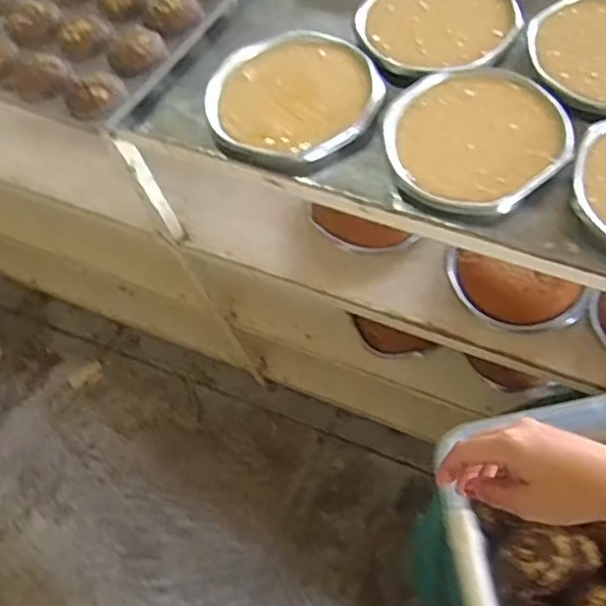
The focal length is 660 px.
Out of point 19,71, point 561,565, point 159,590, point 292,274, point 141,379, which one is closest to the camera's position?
point 561,565

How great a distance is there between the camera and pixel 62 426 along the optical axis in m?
1.637

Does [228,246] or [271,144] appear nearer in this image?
[271,144]

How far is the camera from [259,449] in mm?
1497

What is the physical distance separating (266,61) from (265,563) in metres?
0.997

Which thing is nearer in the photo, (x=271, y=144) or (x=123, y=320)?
(x=271, y=144)

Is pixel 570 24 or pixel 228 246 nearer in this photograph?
pixel 570 24

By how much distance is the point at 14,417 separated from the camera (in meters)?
1.673

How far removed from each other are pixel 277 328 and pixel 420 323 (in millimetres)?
409

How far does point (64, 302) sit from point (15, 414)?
306 mm

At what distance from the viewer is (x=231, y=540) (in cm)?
141.9

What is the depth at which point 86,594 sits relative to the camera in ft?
4.667

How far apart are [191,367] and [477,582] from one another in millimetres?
1131

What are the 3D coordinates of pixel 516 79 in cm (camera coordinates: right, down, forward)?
(25.2, -26.2, 75.0)

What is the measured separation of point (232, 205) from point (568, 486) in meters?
0.711

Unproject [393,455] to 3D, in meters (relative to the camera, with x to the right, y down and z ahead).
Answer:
(0.206, 0.339, 1.459)

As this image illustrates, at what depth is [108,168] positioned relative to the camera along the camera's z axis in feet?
3.900

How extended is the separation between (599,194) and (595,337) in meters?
0.265

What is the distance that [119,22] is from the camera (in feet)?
2.967

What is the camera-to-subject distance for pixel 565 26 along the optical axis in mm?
773

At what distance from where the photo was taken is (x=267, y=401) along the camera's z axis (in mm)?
1555

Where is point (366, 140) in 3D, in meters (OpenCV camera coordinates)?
(0.076, -0.188, 0.759)

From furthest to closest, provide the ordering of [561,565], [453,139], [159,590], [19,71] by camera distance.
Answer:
[159,590], [19,71], [453,139], [561,565]
